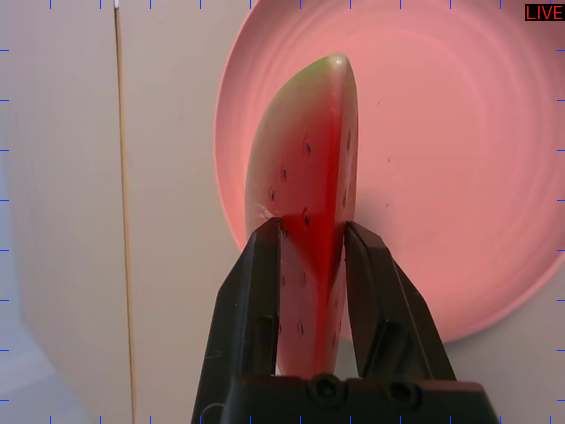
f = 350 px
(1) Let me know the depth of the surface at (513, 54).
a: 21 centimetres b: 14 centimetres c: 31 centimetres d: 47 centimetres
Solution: b
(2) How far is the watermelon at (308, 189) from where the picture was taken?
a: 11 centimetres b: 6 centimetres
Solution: a
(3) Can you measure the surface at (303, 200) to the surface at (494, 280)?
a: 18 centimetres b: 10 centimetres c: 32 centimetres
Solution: b
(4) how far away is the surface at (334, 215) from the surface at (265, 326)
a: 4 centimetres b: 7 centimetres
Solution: a
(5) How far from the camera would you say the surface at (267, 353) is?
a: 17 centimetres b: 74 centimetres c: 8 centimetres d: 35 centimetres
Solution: c
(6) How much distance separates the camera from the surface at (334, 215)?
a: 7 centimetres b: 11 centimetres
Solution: b
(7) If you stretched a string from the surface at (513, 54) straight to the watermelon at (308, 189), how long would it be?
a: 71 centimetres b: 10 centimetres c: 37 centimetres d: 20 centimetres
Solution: b
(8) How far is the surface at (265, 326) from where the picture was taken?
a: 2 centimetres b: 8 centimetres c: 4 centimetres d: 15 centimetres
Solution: b
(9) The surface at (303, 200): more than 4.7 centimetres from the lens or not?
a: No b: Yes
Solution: b
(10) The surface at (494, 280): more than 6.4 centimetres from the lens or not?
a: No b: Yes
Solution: b
